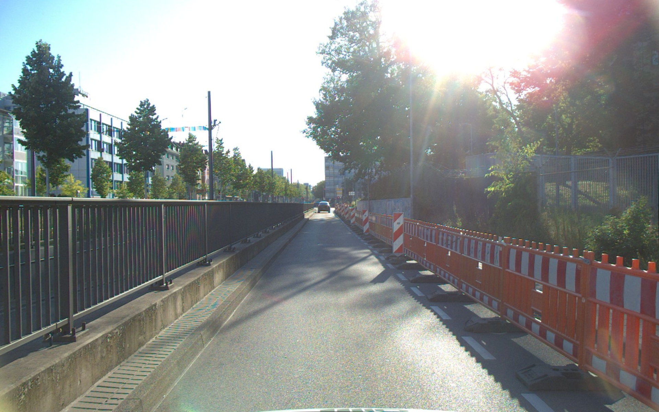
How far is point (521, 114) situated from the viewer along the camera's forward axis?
36.8m

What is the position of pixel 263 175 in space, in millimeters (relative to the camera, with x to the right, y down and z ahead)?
(-10002, -3618, 77599)

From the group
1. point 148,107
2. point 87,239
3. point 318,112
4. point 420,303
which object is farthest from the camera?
point 318,112

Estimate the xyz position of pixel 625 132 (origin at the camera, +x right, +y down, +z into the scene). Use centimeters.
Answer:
(2185, -503, 4165)

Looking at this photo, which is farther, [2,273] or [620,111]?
[620,111]

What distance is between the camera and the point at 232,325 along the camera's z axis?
7.07m

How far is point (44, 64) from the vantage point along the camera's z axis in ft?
56.2

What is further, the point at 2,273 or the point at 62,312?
the point at 62,312

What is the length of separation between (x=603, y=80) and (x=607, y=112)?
2147 millimetres

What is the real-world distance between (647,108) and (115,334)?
1782 inches

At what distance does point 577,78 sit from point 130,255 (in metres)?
36.4

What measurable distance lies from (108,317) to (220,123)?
131ft

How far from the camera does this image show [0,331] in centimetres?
325

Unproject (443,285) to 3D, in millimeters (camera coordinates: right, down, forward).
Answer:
(2120, 1541, 10842)

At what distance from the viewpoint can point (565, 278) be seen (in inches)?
213

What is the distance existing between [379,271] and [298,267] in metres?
2.05

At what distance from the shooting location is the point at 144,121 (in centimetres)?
2670

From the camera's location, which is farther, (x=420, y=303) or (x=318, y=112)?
(x=318, y=112)

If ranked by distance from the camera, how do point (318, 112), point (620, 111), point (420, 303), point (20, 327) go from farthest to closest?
1. point (318, 112)
2. point (620, 111)
3. point (420, 303)
4. point (20, 327)

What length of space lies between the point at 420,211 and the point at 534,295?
2363cm

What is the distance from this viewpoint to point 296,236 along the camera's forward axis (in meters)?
26.3

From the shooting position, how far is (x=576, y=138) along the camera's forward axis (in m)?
38.2

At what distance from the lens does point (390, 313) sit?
7.98 metres
